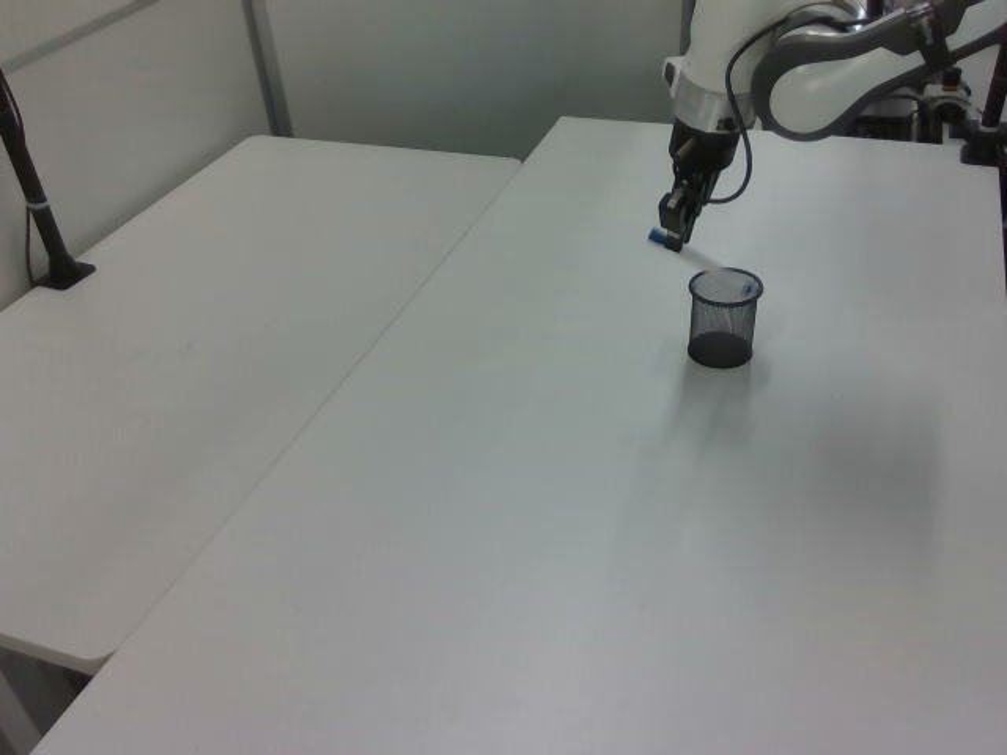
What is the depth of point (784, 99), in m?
0.888
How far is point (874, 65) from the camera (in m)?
0.855
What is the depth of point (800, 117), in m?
0.892
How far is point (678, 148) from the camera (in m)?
1.072
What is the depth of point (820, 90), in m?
0.873
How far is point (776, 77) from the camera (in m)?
0.886
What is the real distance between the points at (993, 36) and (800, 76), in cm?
16.0
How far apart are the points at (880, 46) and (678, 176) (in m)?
0.284
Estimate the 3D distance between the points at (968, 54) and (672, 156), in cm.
33.1
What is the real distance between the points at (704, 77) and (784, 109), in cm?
13.0
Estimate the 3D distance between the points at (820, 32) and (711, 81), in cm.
12.9
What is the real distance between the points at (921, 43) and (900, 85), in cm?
4.1
